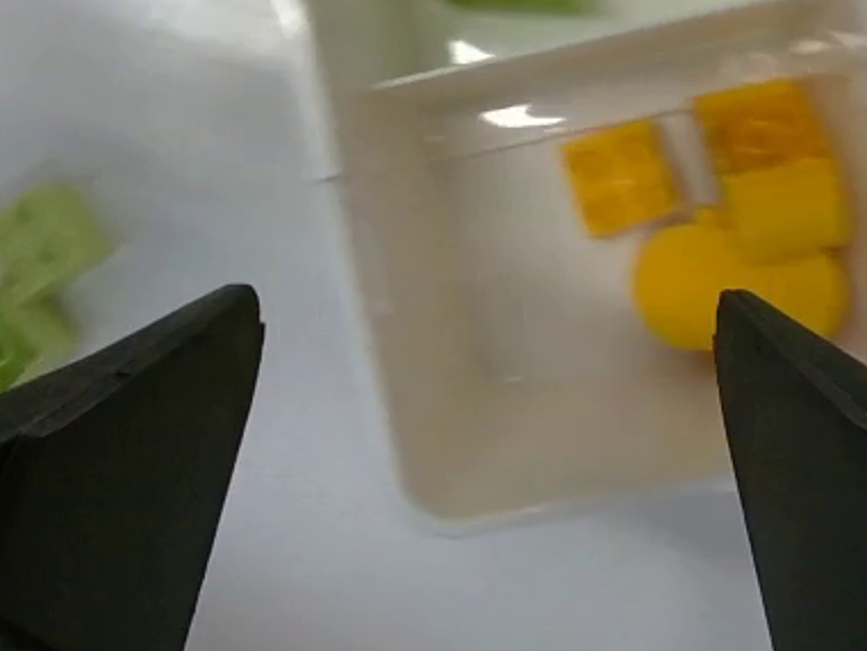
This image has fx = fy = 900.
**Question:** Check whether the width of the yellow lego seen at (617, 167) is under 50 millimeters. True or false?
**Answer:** True.

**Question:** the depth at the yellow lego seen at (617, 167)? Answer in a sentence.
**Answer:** From where the picture was taken, the yellow lego seen at (617, 167) is about 283 millimeters away.

